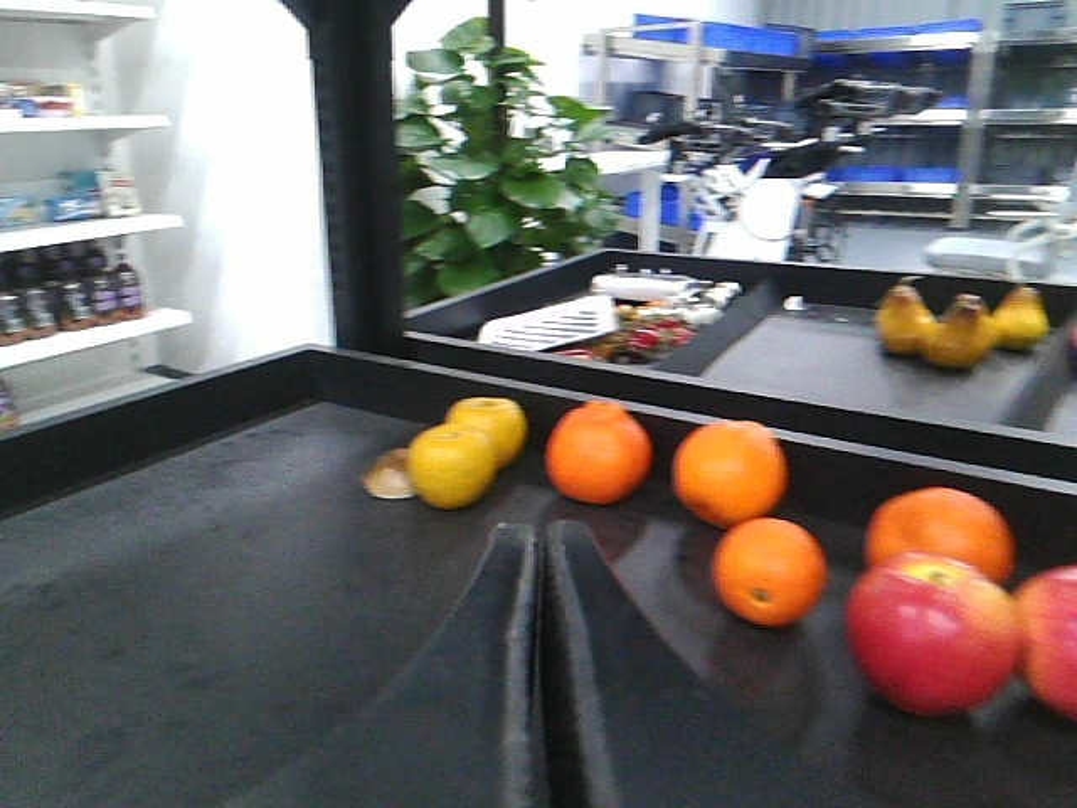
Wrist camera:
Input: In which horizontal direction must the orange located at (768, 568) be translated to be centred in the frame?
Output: left
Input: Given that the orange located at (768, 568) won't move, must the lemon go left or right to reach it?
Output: right
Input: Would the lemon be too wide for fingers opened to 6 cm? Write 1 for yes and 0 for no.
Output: 1
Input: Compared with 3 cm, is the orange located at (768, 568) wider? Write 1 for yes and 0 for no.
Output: 1
